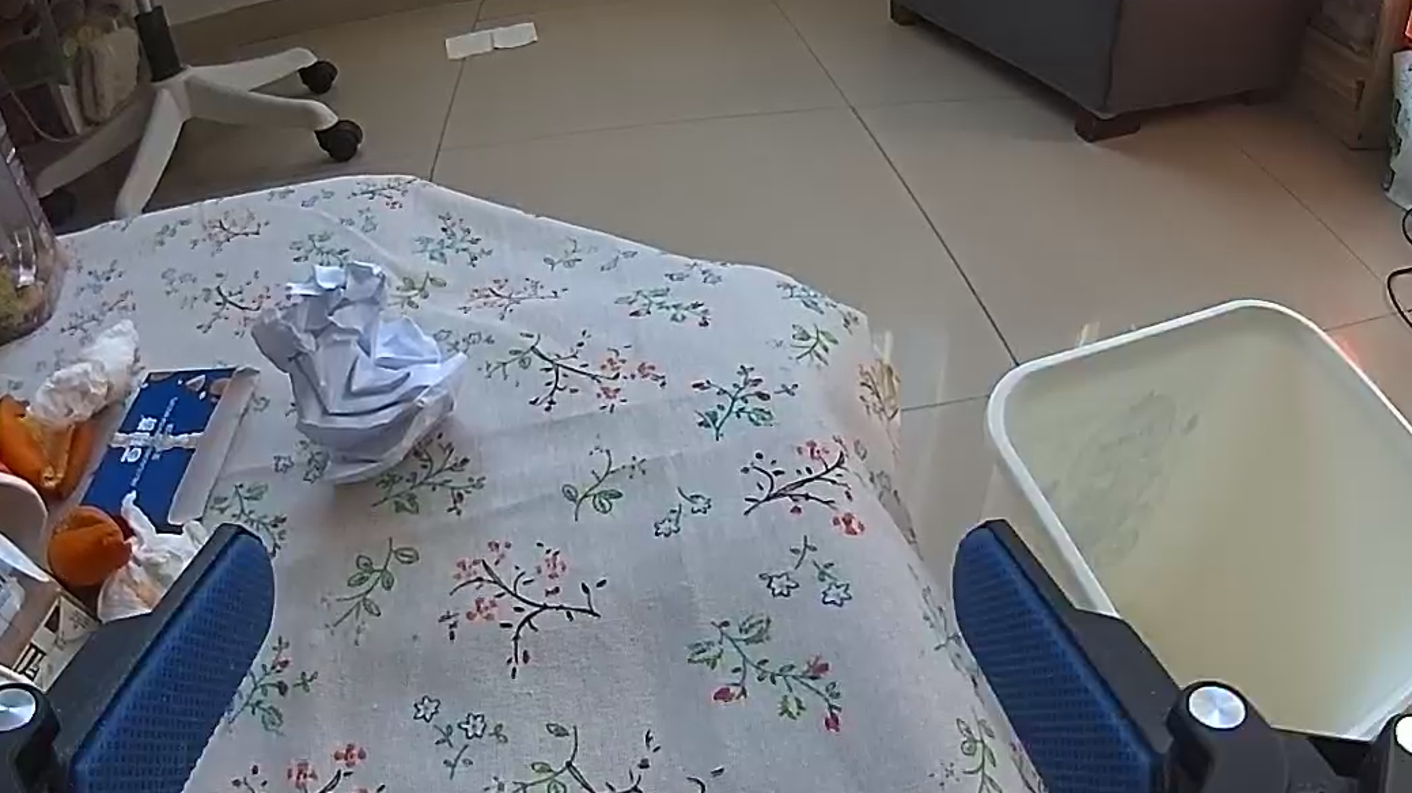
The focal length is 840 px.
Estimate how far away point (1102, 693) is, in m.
0.07
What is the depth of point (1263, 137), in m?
1.01
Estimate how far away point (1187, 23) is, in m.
0.93
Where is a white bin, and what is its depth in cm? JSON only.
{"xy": [1211, 478], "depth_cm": 40.1}
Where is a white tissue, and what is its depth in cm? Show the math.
Position in the image: (373, 379)
Endpoints: (288, 301), (416, 442)
Span in pixels = sqrt((416 - 288)**2 + (442 - 301)**2) = 190 px
Actual span ~ 7.2 cm
Distance = focal length * actual span / span in pixels = 840 * 7.2 / 190 = 31.8 cm
